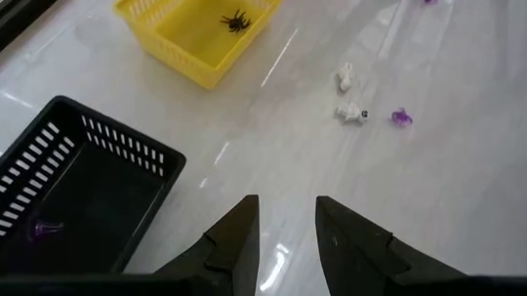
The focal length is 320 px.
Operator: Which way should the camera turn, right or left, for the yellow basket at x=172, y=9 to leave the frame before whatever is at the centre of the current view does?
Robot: Right
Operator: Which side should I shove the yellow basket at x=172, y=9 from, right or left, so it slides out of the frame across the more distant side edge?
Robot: Left
